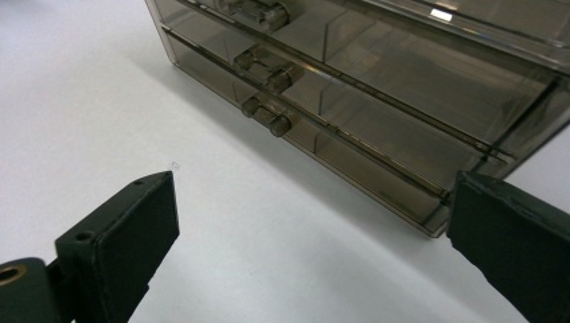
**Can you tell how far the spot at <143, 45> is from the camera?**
10.3 inches

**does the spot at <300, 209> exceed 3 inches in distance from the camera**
Yep

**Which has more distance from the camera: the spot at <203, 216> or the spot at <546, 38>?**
The spot at <203, 216>

